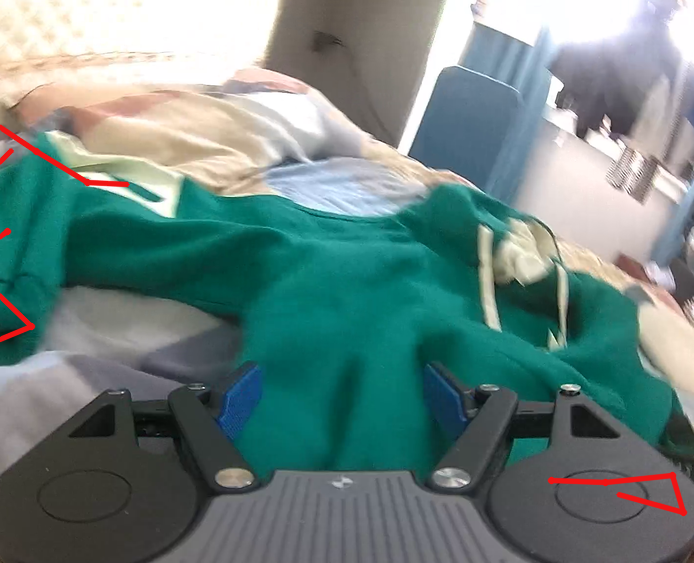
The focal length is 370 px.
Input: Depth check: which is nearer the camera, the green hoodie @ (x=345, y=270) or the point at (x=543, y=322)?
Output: green hoodie @ (x=345, y=270)
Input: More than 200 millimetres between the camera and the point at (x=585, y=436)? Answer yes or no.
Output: No
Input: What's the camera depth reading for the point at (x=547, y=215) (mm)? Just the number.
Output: 2268
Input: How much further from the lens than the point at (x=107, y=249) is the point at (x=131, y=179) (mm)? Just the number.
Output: 100
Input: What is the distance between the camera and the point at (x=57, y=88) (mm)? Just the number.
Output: 440
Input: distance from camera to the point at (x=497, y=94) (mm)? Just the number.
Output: 1252
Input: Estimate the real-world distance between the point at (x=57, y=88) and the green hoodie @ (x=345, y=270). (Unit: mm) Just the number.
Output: 636
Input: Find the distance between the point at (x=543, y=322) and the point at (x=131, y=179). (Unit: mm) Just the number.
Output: 504
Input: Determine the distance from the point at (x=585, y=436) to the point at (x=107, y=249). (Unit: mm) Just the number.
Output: 310
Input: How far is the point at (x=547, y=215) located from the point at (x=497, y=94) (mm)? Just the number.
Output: 1310
